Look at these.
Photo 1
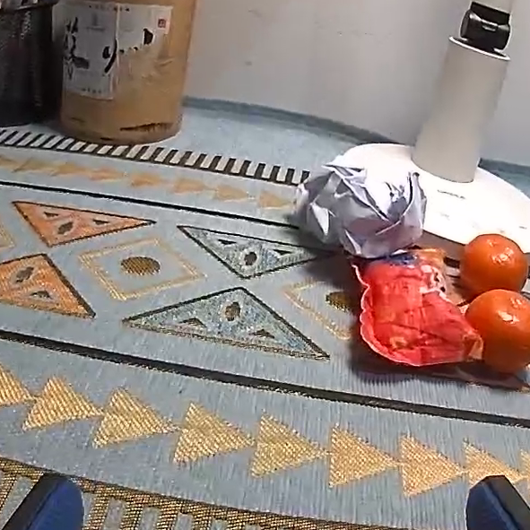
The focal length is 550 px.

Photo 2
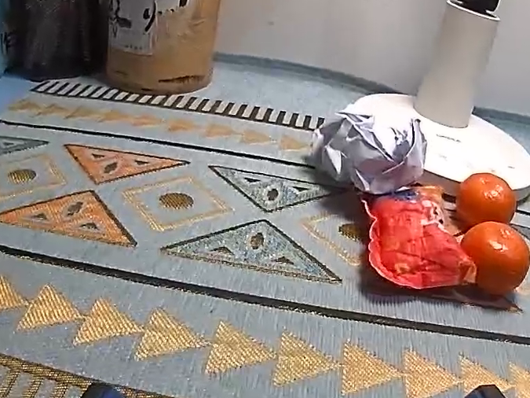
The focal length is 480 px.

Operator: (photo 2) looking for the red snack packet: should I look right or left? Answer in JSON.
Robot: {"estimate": "right"}
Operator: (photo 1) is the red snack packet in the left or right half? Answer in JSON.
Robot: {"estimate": "right"}
